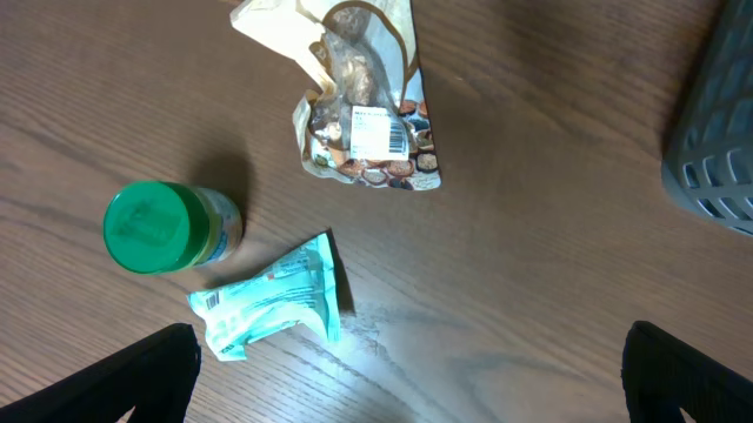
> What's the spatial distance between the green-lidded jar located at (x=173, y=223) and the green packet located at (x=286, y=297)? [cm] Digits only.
9.5
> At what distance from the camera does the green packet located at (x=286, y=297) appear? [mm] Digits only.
289
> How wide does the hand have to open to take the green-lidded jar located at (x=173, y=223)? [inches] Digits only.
2.4
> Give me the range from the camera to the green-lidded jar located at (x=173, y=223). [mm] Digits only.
259
